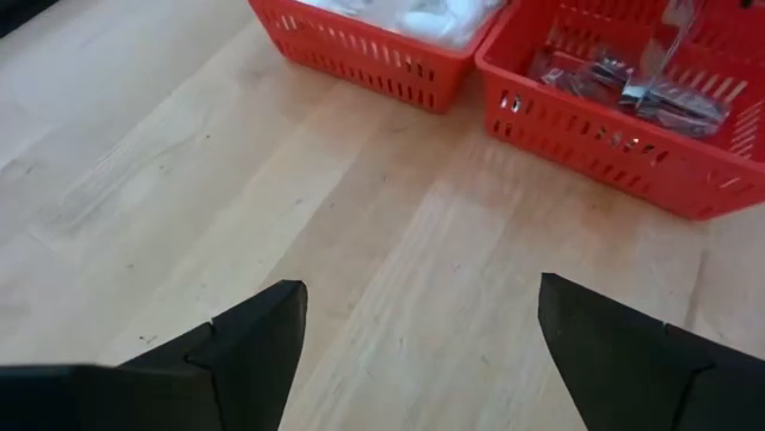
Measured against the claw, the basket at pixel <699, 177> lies right.
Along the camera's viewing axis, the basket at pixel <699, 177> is 17.8 cm out.
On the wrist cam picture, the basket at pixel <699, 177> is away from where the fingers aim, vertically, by 1.3 cm up.
